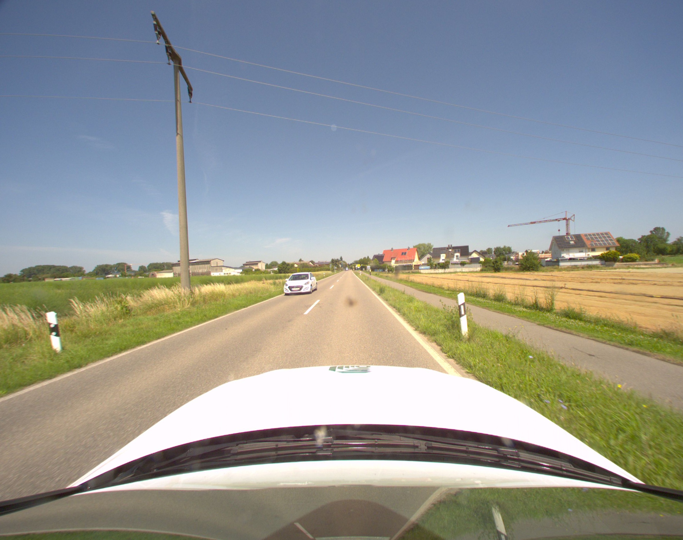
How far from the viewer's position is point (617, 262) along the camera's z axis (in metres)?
75.8

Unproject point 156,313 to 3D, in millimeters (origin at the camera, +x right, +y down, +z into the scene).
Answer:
(-7480, 1756, 10087)

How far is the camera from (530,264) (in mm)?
79951

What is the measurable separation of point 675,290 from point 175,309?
29610mm

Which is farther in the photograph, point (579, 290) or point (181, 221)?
point (579, 290)

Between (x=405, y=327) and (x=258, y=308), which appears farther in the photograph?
(x=258, y=308)

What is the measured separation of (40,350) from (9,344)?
163 centimetres

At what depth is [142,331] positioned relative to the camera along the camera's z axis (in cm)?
701

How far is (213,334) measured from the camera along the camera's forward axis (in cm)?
655

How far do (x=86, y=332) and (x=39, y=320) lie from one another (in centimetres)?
157

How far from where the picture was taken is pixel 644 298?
46.7ft

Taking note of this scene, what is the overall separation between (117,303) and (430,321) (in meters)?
11.2

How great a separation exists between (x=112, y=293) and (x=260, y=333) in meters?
12.0

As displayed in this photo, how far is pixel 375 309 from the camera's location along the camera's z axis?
950 cm

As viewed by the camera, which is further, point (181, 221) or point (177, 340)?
point (181, 221)

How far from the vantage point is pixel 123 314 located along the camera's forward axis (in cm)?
922

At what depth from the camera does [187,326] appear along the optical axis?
761cm

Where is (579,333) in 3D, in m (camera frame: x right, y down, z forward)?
(6.44, 1.76, 7.05)

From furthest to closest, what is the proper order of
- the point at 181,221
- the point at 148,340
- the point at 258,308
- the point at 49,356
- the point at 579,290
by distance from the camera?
the point at 579,290 → the point at 181,221 → the point at 258,308 → the point at 148,340 → the point at 49,356

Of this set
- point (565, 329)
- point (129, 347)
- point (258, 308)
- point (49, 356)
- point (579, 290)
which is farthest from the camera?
point (579, 290)

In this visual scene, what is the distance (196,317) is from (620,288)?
93.8ft

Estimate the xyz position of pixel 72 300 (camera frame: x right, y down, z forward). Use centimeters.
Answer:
(-1057, 122, 985)

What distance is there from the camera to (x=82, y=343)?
6.00 meters
